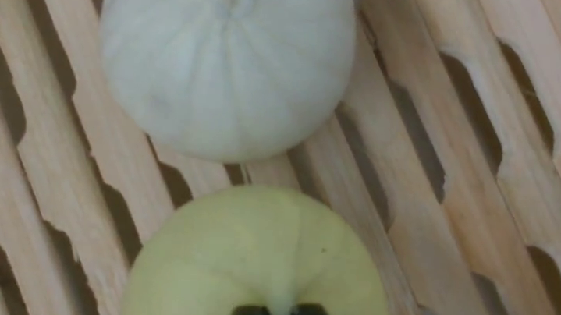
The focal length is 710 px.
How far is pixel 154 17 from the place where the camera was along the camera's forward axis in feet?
0.450

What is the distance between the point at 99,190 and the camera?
0.168m

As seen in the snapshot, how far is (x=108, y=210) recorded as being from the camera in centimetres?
16.7

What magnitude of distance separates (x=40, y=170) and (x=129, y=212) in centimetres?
2.4

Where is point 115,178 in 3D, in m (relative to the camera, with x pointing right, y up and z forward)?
(-0.039, -0.005, 0.167)

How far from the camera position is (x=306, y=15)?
0.456 ft

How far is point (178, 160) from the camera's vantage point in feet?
0.542

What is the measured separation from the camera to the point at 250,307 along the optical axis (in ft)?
0.371

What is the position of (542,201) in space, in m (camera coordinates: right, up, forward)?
(0.064, -0.011, 0.176)

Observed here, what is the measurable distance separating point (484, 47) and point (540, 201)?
4.0 cm

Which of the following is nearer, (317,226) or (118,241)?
(317,226)

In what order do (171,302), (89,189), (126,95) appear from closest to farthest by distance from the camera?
(171,302)
(126,95)
(89,189)

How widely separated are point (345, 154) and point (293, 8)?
0.148ft

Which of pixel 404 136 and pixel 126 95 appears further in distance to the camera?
pixel 404 136

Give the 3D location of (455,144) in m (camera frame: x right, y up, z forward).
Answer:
(0.042, 0.003, 0.175)

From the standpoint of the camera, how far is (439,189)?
0.569 feet

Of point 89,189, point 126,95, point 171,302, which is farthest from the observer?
point 89,189

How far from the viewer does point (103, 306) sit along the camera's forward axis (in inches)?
6.31

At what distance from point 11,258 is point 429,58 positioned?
0.112 meters

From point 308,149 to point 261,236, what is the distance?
0.161 ft

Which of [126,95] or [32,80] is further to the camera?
[32,80]

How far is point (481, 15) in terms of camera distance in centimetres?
18.0

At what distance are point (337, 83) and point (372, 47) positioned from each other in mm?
32
